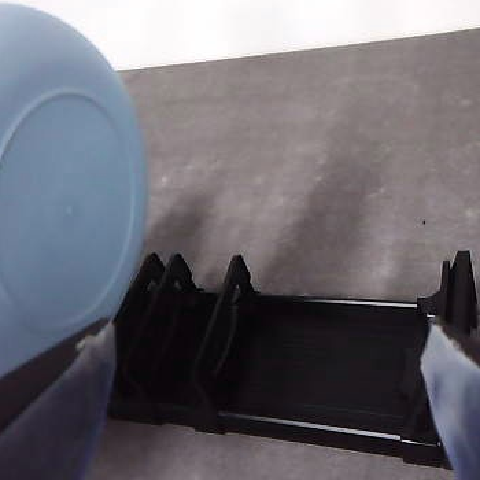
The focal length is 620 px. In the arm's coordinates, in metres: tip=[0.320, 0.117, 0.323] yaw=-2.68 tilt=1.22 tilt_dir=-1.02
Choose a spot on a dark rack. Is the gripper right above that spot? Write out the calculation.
Dark rack: at (240, 360)
Going straight down, the gripper lands: below the image
Error right in the image: about -0.099 m
Error up in the image: about 0.209 m
Image right, in the arm's axes = (cos(yaw), sin(yaw)) = (cos(-2.68), sin(-2.68)) = (-0.895, -0.445)
Image up, in the arm's axes = (-sin(yaw), cos(yaw)) = (0.445, -0.895)
Move = error right * image right + error up * image up = -0.099 * (-0.895, -0.445) + 0.209 * (0.445, -0.895) = (0.182, -0.143) m
New position = tip + move = (0.320, 0.117) + (0.182, -0.143) = (0.502, -0.026) m
Length of the move = sqrt(0.182^2 + (-0.143)^2) = 0.231 m
Lined up (within 0.02 m)? 0.231 >= 0.02, so no
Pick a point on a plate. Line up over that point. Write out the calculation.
Plate: at (0, 158)
Going straight down, the gripper lands: below the image
Error right in the image: about -0.148 m
Error up in the image: about 0.165 m
Image right, in the arm's axes = (cos(yaw), sin(yaw)) = (cos(-2.68), sin(-2.68)) = (-0.895, -0.445)
Image up, in the arm's axes = (-sin(yaw), cos(yaw)) = (0.445, -0.895)
Move = error right * image right + error up * image up = -0.148 * (-0.895, -0.445) + 0.165 * (0.445, -0.895) = (0.206, -0.082) m
New position = tip + move = (0.320, 0.117) + (0.206, -0.082) = (0.526, 0.035) m
Length of the move = sqrt(0.206^2 + (-0.082)^2) = 0.222 m
Already lined up (within 0.02 m)? 0.222 >= 0.02, so no
